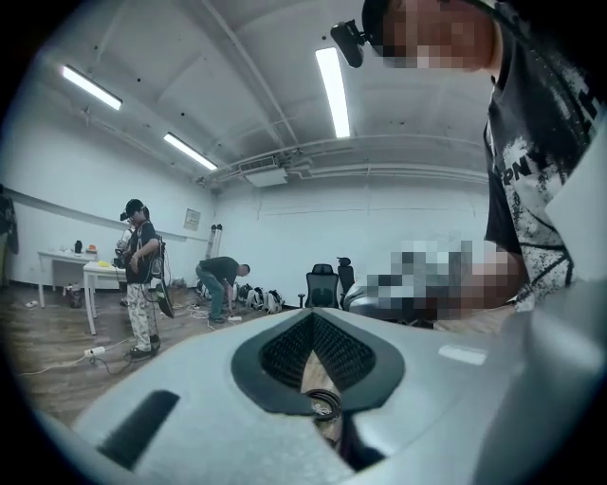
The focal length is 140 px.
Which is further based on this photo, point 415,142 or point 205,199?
point 205,199

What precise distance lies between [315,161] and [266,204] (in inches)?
66.65

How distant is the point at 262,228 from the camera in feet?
12.106

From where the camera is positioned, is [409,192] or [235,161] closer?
[409,192]

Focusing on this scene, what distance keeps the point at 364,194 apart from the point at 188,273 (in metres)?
5.350

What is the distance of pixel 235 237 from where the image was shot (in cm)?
394.1

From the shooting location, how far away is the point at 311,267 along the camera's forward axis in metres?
3.106

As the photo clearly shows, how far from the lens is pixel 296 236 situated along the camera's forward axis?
334.5 cm

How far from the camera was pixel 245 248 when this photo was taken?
3.754m

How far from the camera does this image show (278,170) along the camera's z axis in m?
2.983

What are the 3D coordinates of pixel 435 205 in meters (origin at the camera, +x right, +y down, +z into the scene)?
(2.774, -0.779, 2.430)

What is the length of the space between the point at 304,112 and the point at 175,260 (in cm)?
488.8

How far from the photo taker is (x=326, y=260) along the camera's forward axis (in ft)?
9.958

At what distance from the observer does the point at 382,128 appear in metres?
2.281

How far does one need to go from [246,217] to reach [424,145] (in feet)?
15.986

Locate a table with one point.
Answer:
[62,256]

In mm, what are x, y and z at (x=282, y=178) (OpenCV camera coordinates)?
(-603, -1517, 3276)

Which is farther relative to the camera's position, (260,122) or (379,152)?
(379,152)
